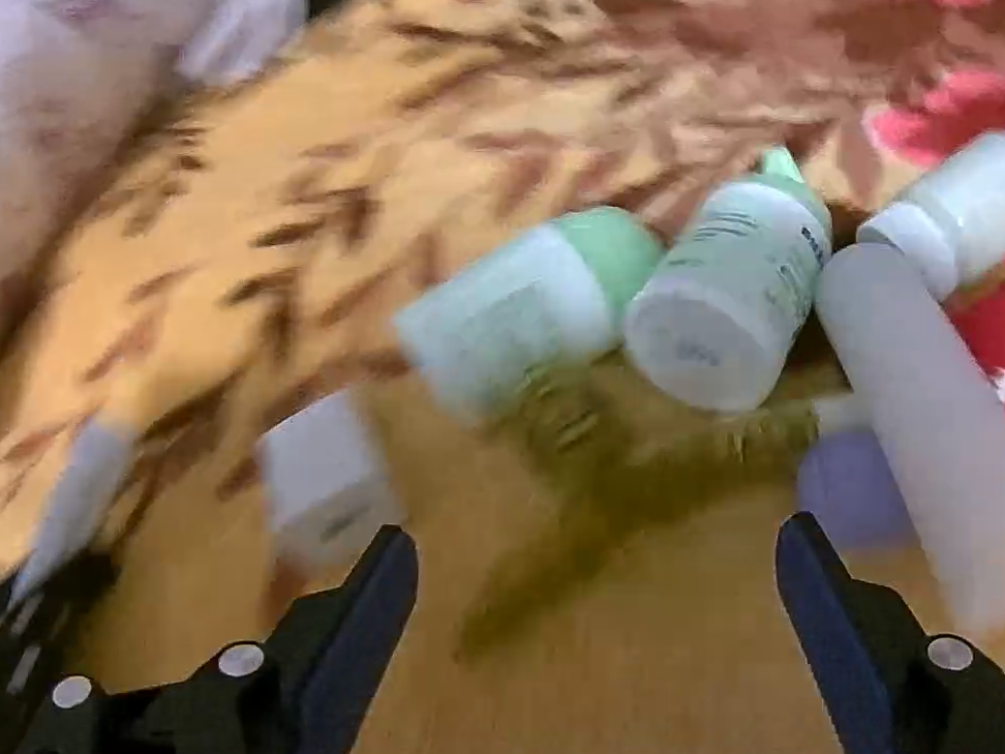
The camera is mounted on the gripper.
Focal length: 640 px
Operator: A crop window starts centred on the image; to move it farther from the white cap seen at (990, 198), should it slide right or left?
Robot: left
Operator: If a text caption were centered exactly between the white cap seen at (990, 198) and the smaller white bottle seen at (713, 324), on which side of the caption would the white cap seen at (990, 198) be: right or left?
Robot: right
